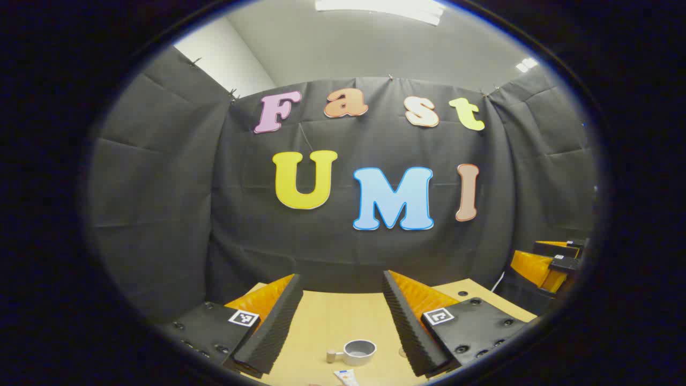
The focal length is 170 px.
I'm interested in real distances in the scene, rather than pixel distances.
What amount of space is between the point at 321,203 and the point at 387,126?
634 millimetres

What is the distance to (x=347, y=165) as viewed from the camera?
2.992 feet

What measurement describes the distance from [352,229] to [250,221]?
61.2cm

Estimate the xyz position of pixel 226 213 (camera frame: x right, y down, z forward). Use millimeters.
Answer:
(-754, 124, 928)

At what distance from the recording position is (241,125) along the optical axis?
958 mm

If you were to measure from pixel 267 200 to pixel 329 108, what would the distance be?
29.11 inches

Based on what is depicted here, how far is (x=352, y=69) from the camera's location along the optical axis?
5.444ft

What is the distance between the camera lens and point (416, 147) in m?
0.884

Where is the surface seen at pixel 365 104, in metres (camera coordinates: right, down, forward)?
(0.147, -0.658, 0.930)

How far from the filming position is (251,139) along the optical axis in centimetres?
94.9

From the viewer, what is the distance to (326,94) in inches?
37.27

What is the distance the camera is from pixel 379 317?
57.3 cm

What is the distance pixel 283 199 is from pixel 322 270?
1.662ft

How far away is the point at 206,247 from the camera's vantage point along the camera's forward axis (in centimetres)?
86.7

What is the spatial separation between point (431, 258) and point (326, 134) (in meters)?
1.020

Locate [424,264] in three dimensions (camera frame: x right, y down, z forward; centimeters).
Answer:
(47.8, 44.9, 84.1)

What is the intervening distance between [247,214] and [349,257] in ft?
2.178

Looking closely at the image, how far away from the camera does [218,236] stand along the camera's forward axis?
36.23 inches
